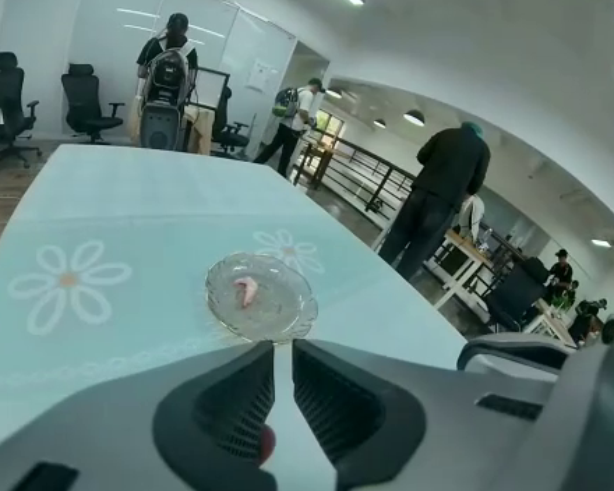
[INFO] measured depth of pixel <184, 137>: 216.3 centimeters
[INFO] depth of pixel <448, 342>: 41.4 centimeters
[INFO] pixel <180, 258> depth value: 28.3 centimeters
